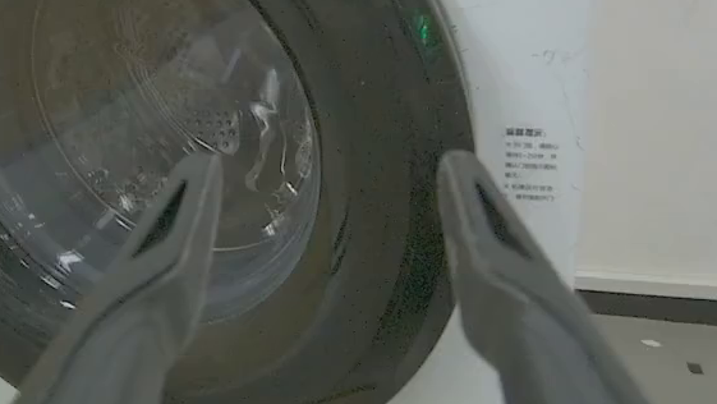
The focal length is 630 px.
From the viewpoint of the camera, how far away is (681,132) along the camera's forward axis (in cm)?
84.9

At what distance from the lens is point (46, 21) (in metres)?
0.439

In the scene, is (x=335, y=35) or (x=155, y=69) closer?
(x=335, y=35)

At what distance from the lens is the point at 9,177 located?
50.5cm

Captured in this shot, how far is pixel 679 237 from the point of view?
0.915m

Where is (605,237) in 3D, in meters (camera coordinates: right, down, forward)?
(0.355, 0.049, 0.939)

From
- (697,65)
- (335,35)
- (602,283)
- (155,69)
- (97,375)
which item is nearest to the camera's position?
(97,375)

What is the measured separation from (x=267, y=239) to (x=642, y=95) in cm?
59.4

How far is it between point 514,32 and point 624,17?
0.539m

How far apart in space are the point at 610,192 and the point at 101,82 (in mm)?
710

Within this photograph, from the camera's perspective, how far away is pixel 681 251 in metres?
0.925

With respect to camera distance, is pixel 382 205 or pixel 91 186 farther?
pixel 91 186

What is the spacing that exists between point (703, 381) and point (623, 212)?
24.0 centimetres

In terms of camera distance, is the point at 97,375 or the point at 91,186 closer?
the point at 97,375

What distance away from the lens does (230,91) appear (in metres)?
0.443

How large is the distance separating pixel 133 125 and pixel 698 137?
726 mm

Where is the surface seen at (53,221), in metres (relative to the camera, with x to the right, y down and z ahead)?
(-0.260, 0.017, 0.522)

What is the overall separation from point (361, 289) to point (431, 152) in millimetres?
115

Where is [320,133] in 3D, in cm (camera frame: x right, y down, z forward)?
(-2.4, -4.2, 38.1)

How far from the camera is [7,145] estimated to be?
1.631 feet

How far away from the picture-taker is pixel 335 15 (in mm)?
334

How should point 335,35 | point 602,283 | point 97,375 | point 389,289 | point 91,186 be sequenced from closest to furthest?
point 97,375 < point 335,35 < point 389,289 < point 91,186 < point 602,283

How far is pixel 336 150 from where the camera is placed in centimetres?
37.7
